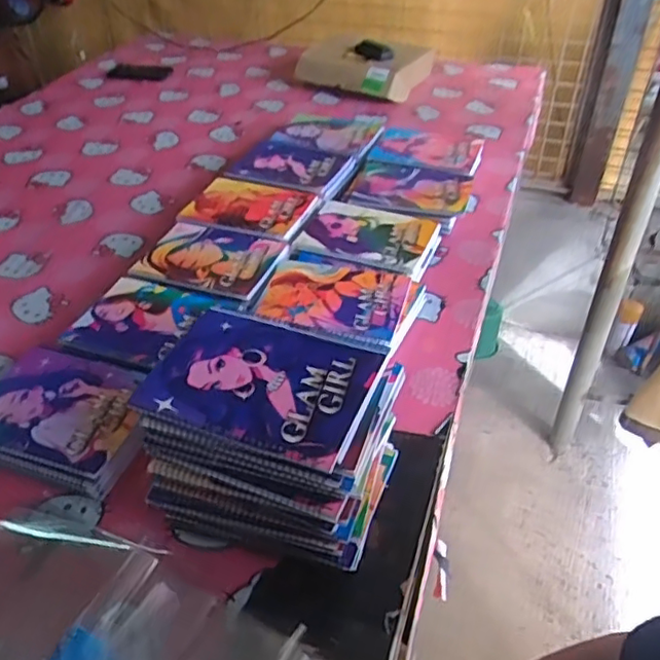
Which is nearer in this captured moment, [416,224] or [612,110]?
[416,224]

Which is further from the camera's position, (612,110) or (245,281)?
(612,110)

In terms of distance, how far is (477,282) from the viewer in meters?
1.001

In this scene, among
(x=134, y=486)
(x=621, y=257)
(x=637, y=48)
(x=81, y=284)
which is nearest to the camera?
(x=134, y=486)

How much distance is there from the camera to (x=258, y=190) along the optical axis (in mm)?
1148

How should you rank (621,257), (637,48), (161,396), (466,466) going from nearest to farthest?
(161,396) → (621,257) → (466,466) → (637,48)

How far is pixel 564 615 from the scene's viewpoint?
1.505 m

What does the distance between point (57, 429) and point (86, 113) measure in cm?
114.5

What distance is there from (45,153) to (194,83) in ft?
1.564

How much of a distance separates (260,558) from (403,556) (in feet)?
0.476

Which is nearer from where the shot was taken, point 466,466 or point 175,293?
point 175,293

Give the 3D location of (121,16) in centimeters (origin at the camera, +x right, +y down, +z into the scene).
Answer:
(-75.6, -113.6, 229.5)

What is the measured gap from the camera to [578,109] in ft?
6.824

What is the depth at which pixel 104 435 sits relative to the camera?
0.715 meters

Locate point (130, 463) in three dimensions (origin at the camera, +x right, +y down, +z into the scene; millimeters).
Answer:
(-223, 148, 704)

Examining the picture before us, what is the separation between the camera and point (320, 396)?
569mm

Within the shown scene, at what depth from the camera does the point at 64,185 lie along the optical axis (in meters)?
1.284

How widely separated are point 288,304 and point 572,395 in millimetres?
1266

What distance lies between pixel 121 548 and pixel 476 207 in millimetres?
884

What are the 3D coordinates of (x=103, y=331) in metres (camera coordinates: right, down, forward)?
(-0.304, 0.002, 0.848)

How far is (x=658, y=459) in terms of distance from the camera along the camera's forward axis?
76.04 inches

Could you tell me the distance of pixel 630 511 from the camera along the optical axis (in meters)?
1.772

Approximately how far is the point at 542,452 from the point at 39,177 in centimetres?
154.8
